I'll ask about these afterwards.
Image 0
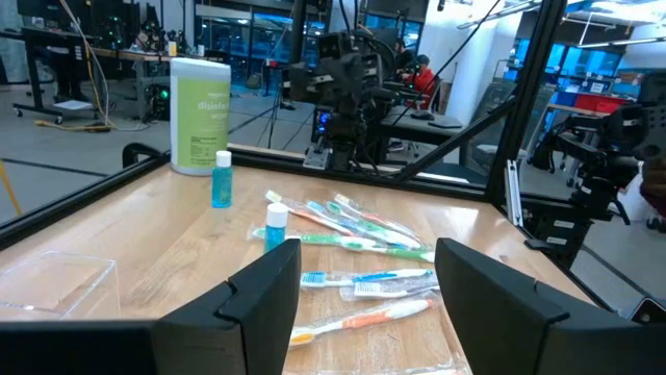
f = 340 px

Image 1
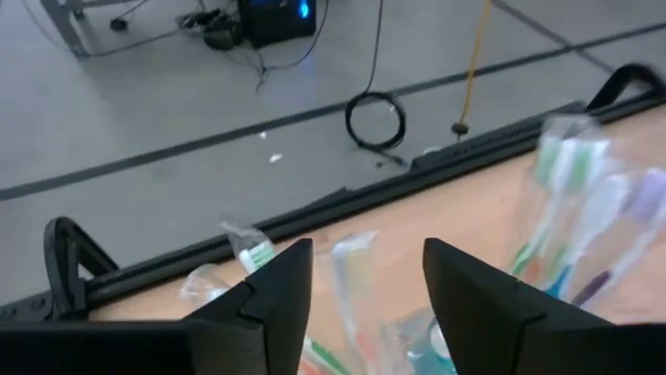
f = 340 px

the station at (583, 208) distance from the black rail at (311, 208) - 228 millimeters
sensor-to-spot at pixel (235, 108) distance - 1807 millimeters
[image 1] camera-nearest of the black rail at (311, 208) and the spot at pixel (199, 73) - the black rail at (311, 208)
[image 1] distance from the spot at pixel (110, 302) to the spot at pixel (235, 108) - 1643 millimeters
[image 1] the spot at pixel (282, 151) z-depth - 1614 millimeters
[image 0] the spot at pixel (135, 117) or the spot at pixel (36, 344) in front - the spot at pixel (36, 344)
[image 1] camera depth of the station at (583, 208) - 177 millimeters
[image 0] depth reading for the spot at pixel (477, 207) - 718 millimeters
